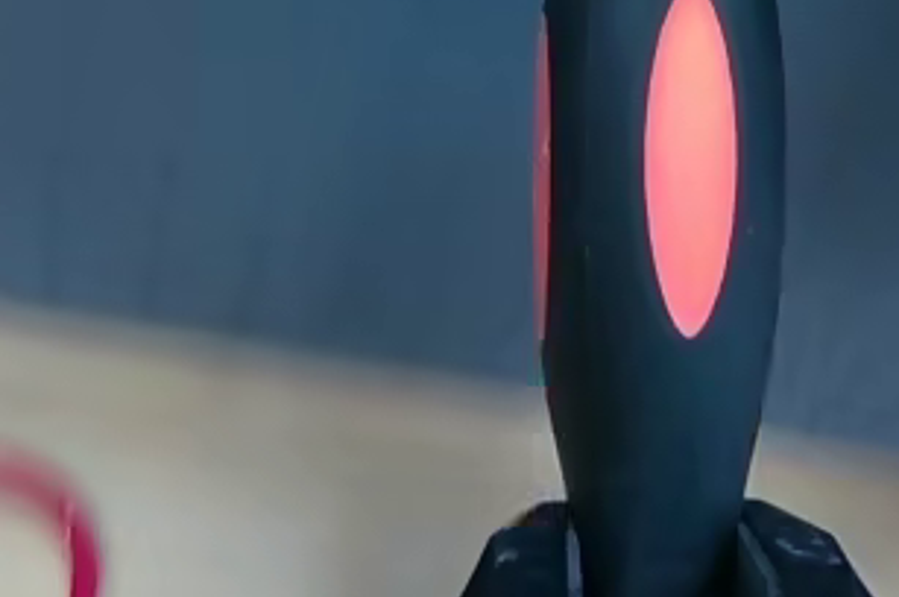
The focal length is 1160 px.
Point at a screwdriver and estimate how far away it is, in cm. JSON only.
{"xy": [663, 42], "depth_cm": 10.4}
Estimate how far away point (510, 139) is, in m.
0.274
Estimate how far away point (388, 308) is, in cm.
31.6
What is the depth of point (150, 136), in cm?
26.1
